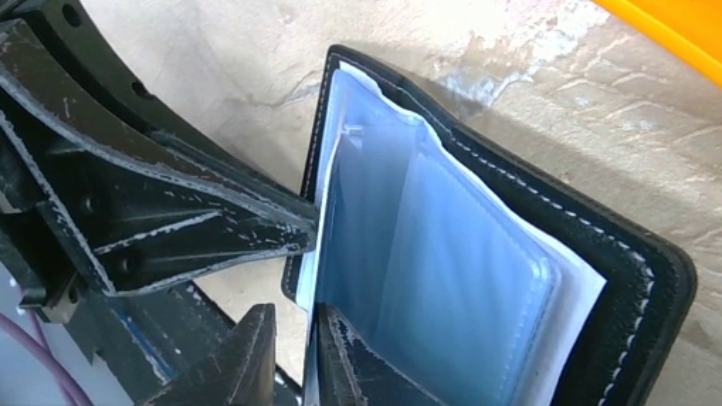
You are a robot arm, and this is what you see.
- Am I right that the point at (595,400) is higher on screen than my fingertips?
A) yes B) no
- B
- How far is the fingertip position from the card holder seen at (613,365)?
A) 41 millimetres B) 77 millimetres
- B
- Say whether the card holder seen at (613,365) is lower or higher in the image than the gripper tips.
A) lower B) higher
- A
